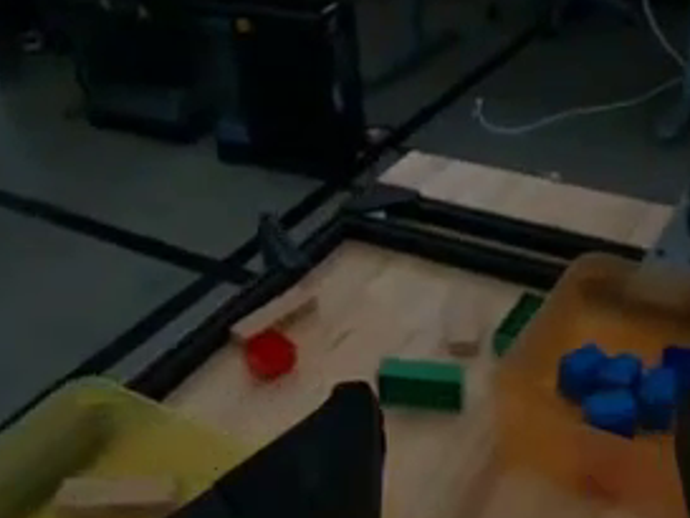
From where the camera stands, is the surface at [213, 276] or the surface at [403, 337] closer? surface at [403, 337]
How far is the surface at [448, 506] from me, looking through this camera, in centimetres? 53
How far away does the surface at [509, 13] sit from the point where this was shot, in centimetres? 384
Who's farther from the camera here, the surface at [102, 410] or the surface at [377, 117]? surface at [377, 117]
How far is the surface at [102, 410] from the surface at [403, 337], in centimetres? 24
